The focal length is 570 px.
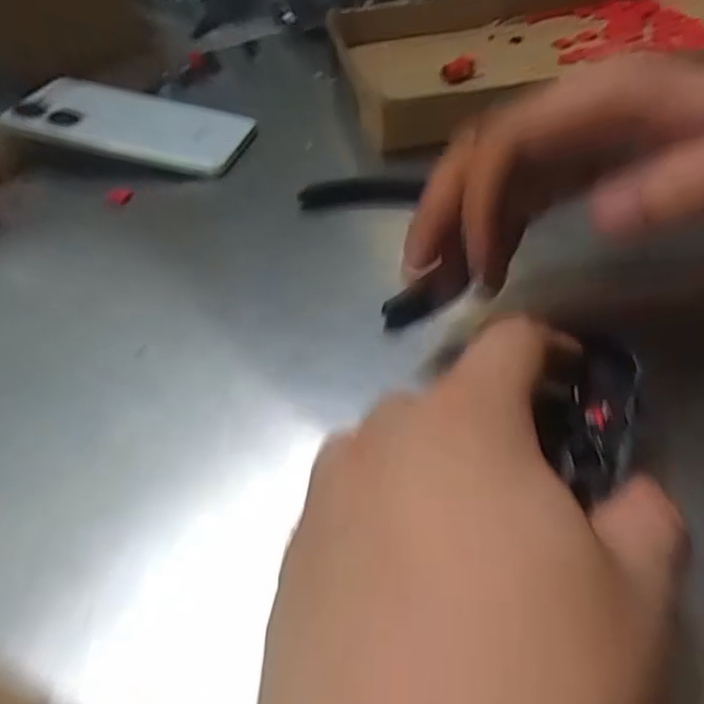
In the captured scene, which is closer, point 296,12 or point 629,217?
point 629,217

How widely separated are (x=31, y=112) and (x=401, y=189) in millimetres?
271

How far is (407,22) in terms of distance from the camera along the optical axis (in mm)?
526

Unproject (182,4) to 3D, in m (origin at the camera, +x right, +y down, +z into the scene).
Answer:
(-0.170, -0.347, 0.568)

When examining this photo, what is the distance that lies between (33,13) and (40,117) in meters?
0.157

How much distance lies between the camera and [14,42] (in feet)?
1.701

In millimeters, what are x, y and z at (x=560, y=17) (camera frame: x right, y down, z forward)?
(193, -309, 528)

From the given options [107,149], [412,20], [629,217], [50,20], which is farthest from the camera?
[412,20]

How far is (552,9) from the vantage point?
53.4 centimetres

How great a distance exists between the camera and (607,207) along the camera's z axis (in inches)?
6.97

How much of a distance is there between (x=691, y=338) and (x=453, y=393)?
0.192 m

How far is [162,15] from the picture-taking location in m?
0.543

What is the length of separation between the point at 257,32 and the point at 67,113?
25.8 cm

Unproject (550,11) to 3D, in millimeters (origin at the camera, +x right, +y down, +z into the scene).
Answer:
(186, -319, 534)

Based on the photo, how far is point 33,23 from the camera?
48.6 cm

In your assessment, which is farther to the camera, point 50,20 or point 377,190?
point 50,20

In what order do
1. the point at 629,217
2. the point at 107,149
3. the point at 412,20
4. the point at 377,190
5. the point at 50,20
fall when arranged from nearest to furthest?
1. the point at 629,217
2. the point at 377,190
3. the point at 107,149
4. the point at 50,20
5. the point at 412,20

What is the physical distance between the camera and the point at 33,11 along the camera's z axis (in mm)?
477

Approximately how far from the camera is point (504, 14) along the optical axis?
1.753 ft

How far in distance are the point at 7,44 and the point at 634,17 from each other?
56.7 cm

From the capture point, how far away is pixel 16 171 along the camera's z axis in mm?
419

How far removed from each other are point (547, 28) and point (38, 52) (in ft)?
1.527

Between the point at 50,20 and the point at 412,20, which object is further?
the point at 412,20
